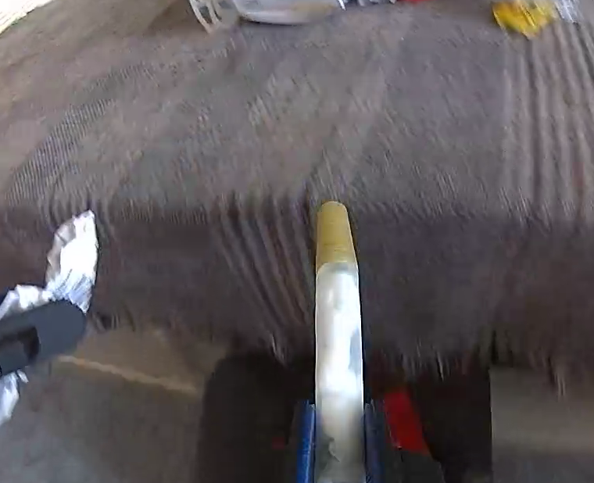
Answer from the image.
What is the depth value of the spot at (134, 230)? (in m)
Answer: 0.233
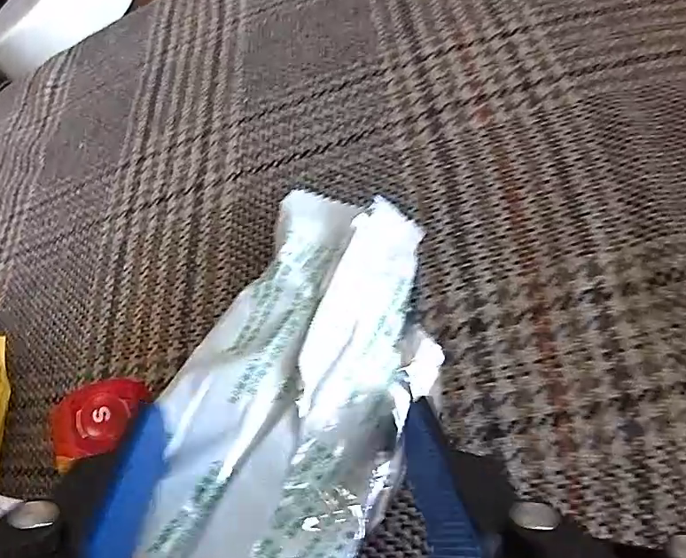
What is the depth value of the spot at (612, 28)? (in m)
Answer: 0.162
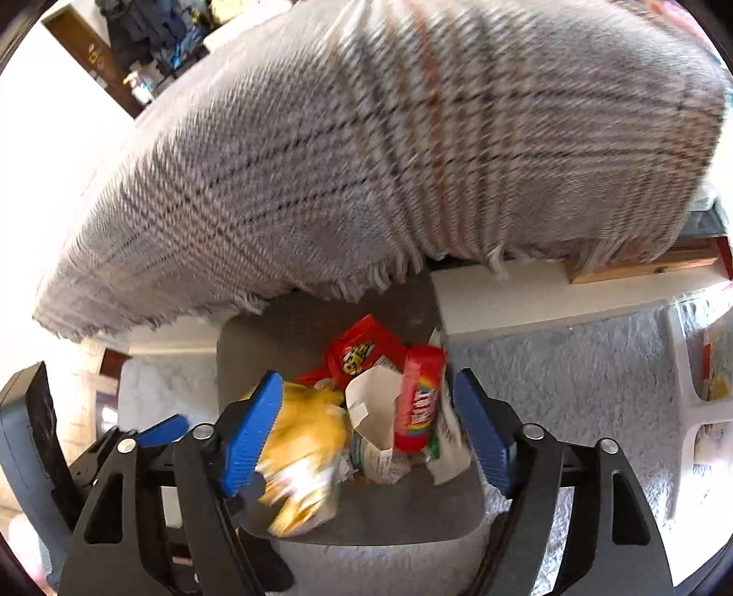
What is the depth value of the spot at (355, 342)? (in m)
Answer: 0.184
